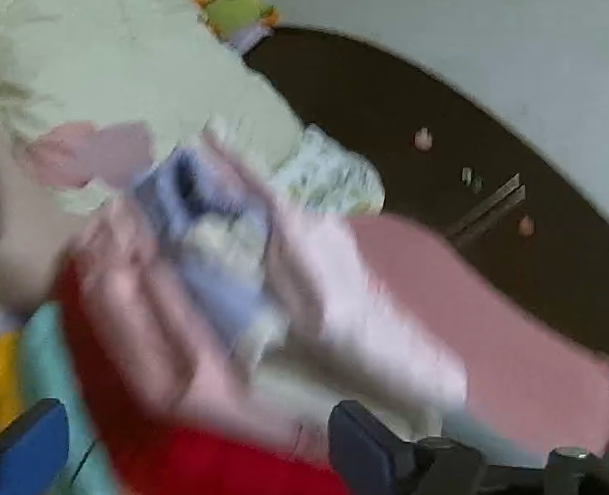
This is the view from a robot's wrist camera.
Is it the case that the spot near (74, 26) lies farther from the camera than the spot near (447, 150)? Return a boolean. -> false
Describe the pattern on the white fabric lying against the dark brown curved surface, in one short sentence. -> It has a small, scattered print with green in it, perhaps leaves or flowers.
what depth is pixel (206, 232) at
Answer in a sentence. -> It's 302 millimetres away.
distance camera pixel (372, 100)
Answer in a sentence. -> It's about 1289 millimetres away.
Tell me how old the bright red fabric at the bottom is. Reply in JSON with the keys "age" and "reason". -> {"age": null, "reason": "A photo can't show how old the fabric is."}
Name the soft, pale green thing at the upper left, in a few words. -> Probably a pillow or cushion
